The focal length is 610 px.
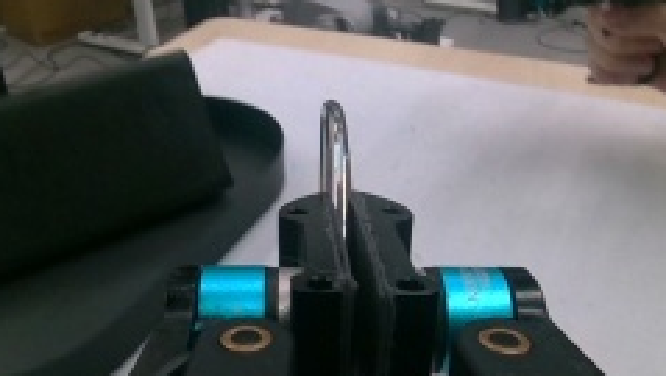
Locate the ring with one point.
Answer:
(335, 160)

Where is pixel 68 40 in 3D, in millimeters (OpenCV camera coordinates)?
(-1129, -628, 2540)

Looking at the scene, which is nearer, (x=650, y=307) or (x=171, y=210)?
(x=650, y=307)

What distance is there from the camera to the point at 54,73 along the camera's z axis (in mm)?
2233

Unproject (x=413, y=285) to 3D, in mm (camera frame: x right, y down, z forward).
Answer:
(11, 14, 85)

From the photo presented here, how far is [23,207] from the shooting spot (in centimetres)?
33.1

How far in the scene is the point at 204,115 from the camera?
15.57 inches

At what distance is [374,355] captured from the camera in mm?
84

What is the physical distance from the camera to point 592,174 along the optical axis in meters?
0.439

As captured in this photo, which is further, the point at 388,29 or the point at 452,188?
the point at 388,29

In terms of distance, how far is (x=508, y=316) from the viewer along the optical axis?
0.283 feet

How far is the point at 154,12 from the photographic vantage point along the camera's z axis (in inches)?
89.82

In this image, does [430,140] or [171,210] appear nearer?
[171,210]

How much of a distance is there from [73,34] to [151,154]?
8.178 ft

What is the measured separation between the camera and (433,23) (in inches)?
81.09

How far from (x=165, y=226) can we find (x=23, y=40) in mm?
2569

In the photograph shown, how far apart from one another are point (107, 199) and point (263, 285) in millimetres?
297

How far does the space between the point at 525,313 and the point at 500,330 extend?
11mm
